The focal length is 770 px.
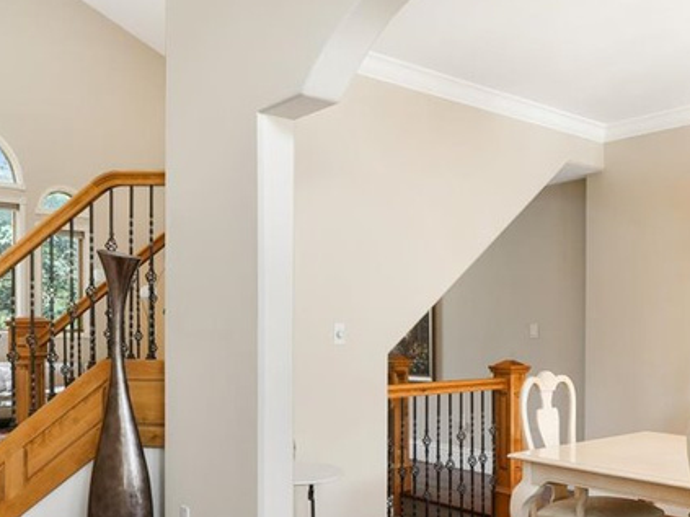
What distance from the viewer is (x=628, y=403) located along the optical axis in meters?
5.40

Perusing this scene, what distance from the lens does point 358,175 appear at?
13.7 ft

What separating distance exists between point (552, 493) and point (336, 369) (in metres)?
1.28

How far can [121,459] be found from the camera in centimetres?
342

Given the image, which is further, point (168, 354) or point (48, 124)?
point (48, 124)

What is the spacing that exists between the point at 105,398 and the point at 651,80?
3618 mm

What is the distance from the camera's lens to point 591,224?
5769 mm

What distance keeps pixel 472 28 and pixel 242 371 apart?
2156 millimetres

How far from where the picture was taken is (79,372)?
4.10 meters

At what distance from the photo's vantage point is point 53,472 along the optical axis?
368 centimetres

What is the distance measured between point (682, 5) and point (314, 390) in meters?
2.57

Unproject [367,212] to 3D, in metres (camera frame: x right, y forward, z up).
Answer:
(0.13, 4.21, 0.24)

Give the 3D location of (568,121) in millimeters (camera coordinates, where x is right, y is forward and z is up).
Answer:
(1551, 5392, 932)

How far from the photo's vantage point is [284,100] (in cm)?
274

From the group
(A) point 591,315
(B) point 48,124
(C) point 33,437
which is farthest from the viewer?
(B) point 48,124

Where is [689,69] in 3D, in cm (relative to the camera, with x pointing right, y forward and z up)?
(200, 453, 109)

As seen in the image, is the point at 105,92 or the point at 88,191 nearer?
the point at 88,191

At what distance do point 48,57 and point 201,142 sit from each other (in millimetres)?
6850

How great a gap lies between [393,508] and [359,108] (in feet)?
8.81

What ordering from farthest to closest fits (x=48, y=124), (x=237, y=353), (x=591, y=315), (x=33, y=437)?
(x=48, y=124) > (x=591, y=315) > (x=33, y=437) > (x=237, y=353)

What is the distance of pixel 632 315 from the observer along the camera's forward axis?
5438 millimetres

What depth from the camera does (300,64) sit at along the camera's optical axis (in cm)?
266
